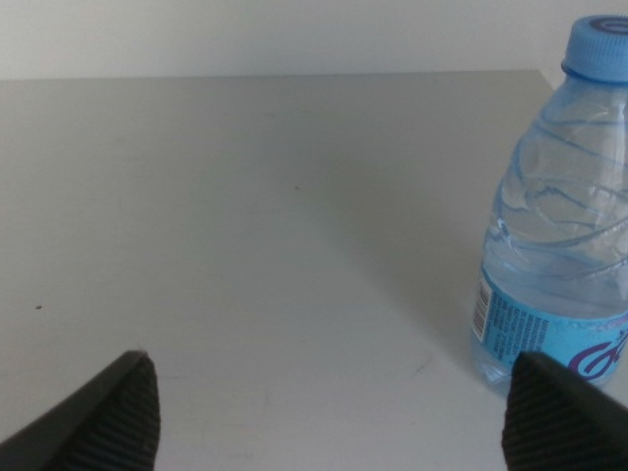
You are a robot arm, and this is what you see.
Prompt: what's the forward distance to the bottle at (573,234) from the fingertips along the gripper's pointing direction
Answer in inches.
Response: about 4.2 in

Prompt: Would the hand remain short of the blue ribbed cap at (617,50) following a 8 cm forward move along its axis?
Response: yep

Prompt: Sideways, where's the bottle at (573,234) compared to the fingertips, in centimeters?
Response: right by 9.1 cm

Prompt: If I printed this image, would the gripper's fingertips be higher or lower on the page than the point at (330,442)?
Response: higher

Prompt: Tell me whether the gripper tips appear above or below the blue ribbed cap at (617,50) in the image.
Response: below

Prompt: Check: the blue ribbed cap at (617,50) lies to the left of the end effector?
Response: nope

